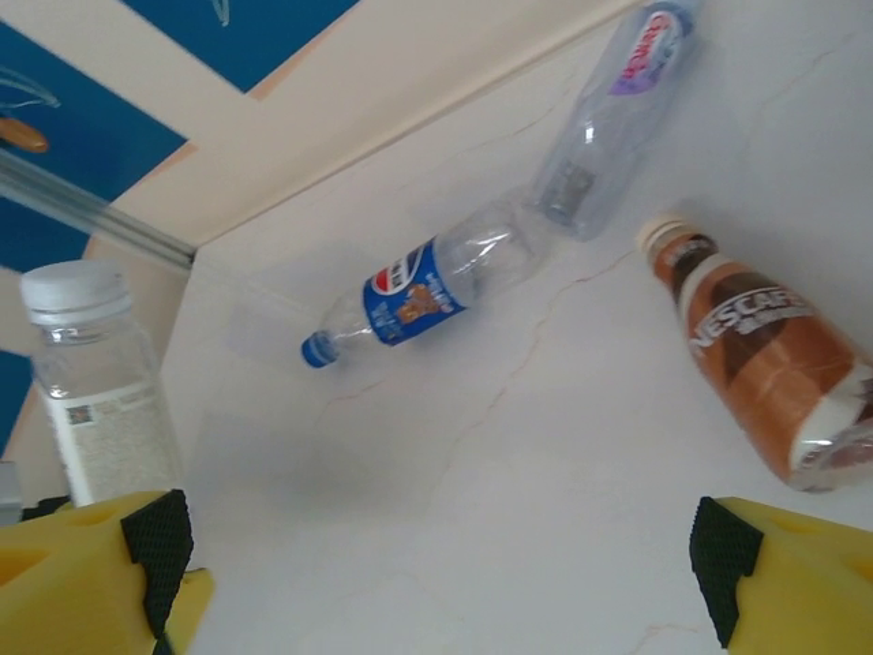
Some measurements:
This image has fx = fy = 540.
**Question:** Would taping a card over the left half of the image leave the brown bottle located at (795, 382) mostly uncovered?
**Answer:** yes

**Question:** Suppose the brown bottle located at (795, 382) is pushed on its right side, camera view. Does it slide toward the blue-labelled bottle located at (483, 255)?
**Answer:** yes

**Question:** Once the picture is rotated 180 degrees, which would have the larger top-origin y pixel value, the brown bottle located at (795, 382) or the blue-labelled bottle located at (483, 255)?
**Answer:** the blue-labelled bottle

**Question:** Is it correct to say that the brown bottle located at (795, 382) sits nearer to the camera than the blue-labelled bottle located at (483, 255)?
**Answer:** yes

